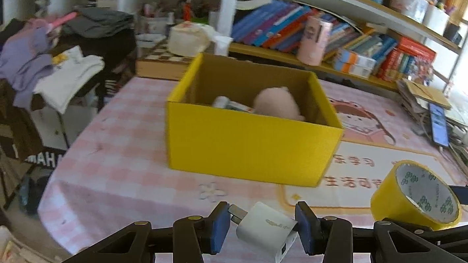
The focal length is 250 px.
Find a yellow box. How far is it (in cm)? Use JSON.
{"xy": [207, 139], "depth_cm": 32.2}
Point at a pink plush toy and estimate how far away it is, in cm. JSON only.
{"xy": [275, 101], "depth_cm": 45.0}
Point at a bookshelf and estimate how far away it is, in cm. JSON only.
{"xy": [249, 50], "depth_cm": 77.9}
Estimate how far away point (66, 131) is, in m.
0.96
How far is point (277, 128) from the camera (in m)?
0.31
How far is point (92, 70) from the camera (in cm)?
50.2
